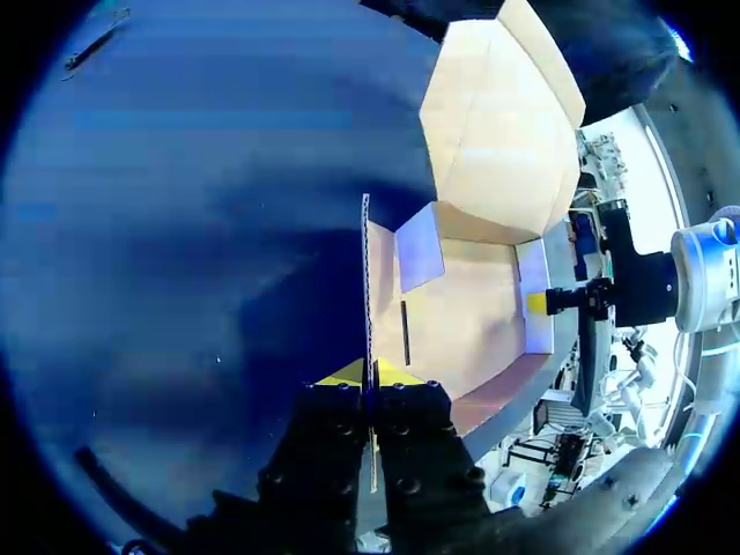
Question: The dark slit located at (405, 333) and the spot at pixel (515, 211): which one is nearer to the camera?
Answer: dark slit located at (405, 333)

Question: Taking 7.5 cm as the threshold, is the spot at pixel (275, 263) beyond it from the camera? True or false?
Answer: True

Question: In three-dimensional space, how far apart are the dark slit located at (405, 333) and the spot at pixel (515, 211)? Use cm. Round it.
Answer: 14

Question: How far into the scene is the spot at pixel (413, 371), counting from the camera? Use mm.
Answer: 151

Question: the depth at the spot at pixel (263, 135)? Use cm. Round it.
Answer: 12

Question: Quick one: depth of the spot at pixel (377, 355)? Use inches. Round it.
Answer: 6

